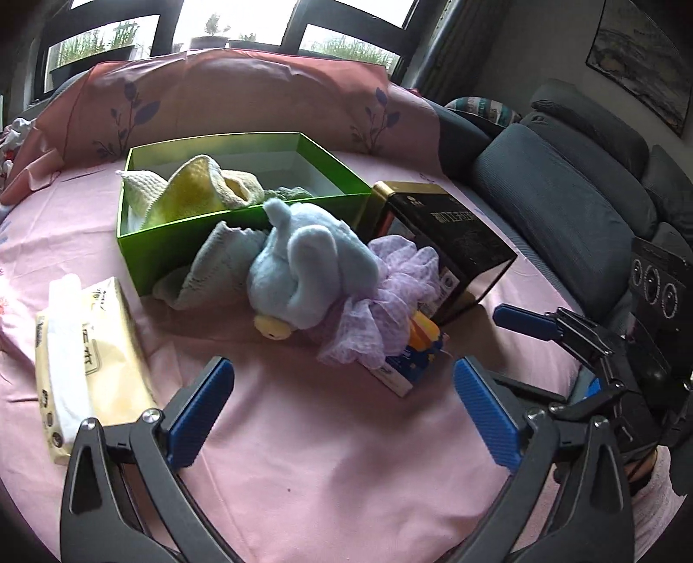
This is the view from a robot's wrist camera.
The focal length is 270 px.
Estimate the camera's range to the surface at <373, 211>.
288mm.
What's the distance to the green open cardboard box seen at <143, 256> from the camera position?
167mm.
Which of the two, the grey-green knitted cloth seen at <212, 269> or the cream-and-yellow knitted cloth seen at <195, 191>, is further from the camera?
The cream-and-yellow knitted cloth.
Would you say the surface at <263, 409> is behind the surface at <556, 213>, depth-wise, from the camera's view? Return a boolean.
False
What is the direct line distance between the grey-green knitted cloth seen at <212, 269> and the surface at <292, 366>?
97mm.
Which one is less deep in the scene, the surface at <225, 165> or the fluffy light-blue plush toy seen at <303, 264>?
The fluffy light-blue plush toy seen at <303, 264>.
